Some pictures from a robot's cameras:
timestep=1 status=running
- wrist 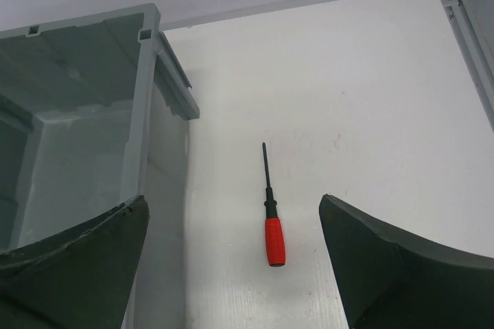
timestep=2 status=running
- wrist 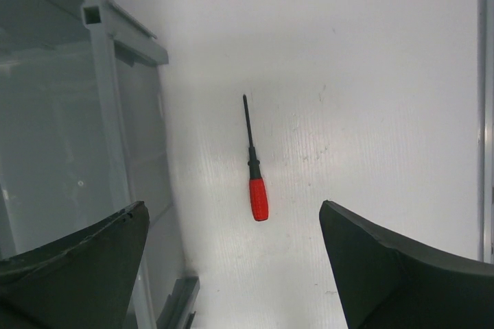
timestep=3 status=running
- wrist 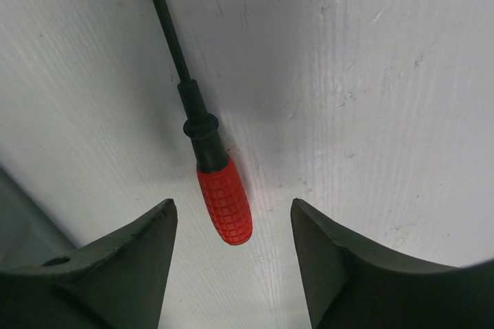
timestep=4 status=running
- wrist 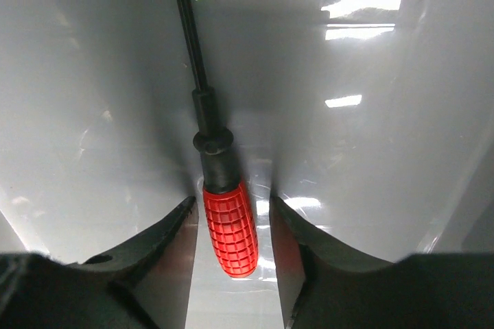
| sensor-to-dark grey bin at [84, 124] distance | 13 cm |
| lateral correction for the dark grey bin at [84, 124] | Left |
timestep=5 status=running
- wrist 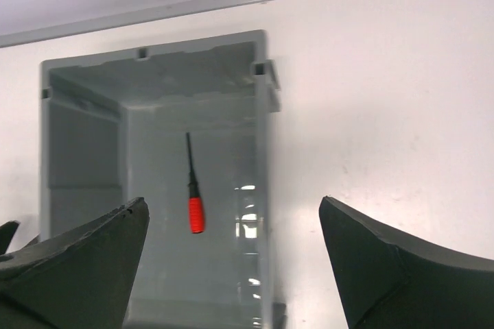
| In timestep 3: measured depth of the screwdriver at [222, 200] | 15 cm |
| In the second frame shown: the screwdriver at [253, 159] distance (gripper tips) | 24 cm |
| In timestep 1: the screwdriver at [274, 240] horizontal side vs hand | Right |
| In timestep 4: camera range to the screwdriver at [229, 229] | 14 cm |
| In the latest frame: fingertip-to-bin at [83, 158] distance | 35 cm |
